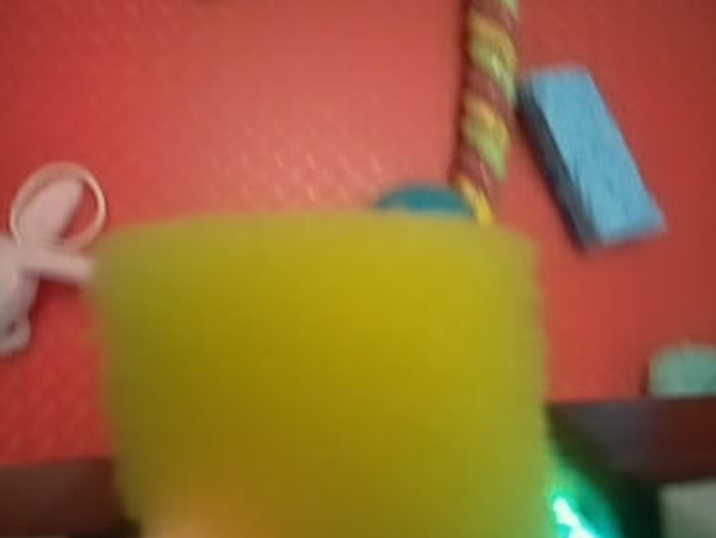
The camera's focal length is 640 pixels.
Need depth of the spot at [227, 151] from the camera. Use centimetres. Approximately 22.2 centimetres.
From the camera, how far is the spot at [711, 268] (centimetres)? Approximately 24.8 centimetres.
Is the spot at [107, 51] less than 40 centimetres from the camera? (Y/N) Y.
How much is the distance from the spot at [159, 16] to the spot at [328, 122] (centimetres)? Approximately 7.0 centimetres.
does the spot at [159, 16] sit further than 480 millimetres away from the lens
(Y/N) N.
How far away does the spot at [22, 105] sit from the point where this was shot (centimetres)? Approximately 21.4 centimetres.
